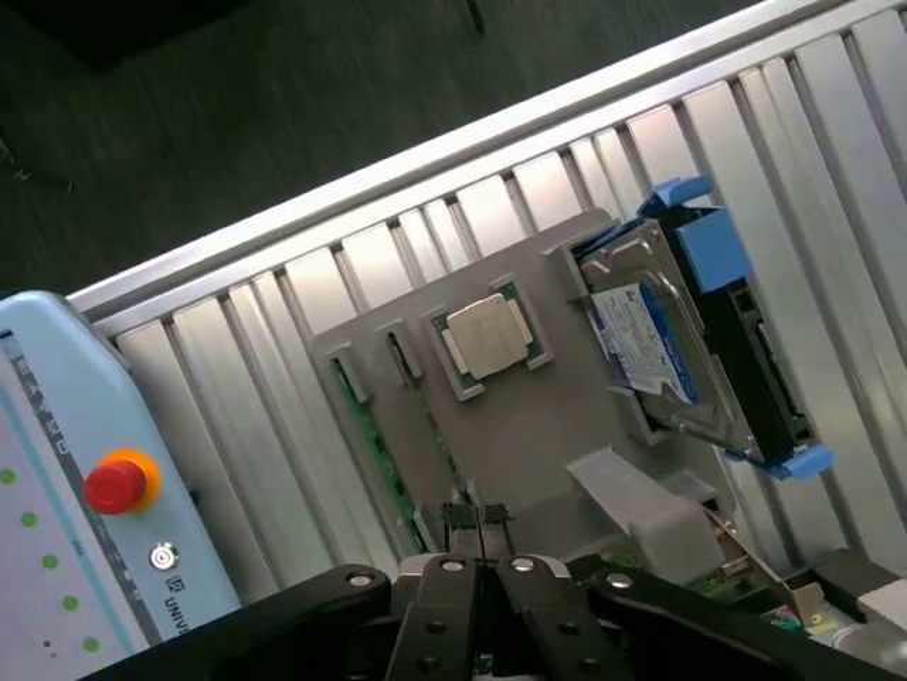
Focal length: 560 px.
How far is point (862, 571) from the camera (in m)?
0.327
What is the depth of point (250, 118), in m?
1.196
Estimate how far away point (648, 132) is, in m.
0.359
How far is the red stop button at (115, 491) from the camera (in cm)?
30.6
